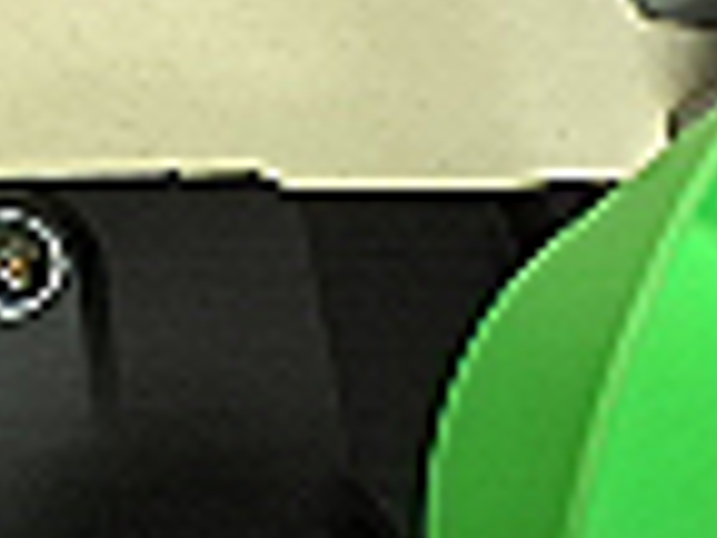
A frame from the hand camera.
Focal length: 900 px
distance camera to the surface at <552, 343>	149 millimetres
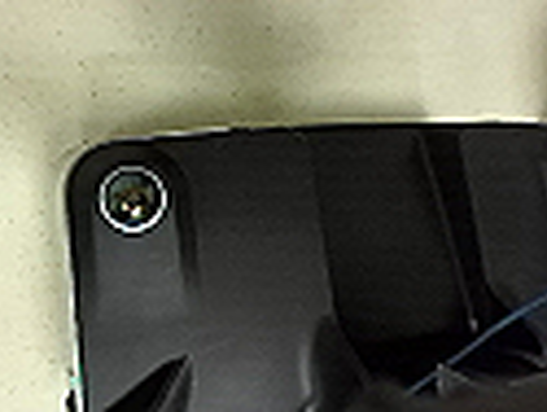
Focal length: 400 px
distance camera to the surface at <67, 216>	310 millimetres
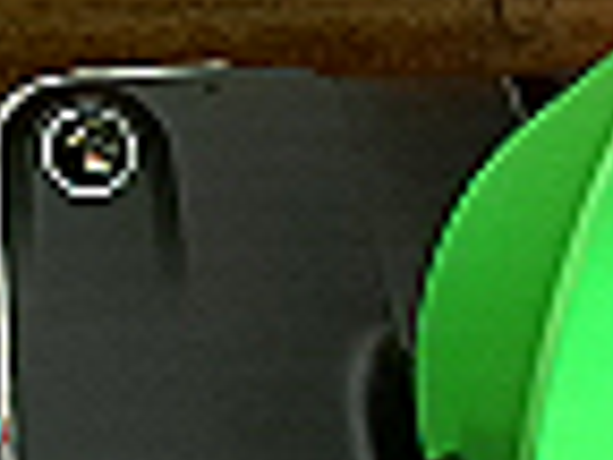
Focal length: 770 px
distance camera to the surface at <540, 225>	130 millimetres
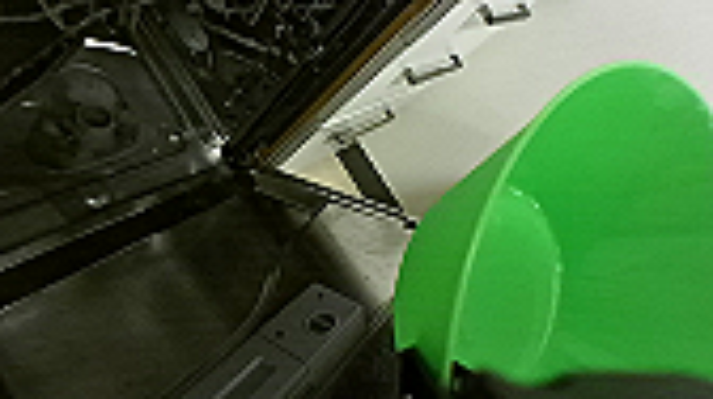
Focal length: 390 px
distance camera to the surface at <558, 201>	190 millimetres
